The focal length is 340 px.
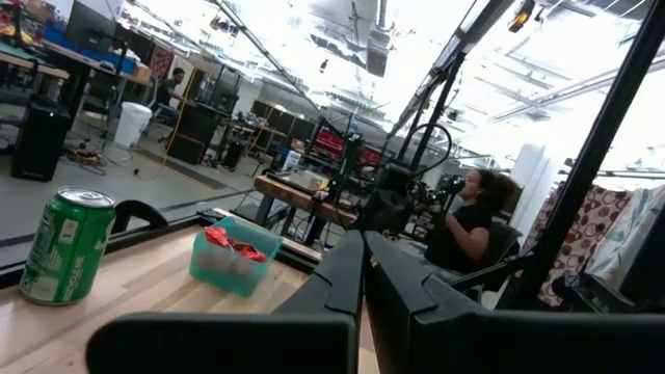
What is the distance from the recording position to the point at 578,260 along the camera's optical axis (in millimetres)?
3118

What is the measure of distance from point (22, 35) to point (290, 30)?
10.833 feet

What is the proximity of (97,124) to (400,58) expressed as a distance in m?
4.55

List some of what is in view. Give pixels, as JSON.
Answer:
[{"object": "person", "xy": [473, 212]}]

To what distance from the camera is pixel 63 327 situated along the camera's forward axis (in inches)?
13.62

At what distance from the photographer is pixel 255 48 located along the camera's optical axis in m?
5.43

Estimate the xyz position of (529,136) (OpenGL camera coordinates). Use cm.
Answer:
(285.2, 78.1, -489.3)

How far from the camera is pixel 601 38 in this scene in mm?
3166

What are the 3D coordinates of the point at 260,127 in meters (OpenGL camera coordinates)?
(-1.223, 1.031, -5.539)

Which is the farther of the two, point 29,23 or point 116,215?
point 29,23

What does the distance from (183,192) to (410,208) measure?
390.1 centimetres

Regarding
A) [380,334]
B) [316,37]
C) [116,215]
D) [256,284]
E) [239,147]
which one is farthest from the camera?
[239,147]

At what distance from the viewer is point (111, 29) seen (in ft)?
12.57

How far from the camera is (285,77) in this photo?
5423 millimetres

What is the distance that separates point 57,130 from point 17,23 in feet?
4.55

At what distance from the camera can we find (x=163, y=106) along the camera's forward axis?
17.251 feet

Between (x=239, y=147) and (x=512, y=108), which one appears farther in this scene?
(x=239, y=147)

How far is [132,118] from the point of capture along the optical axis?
4.72 meters
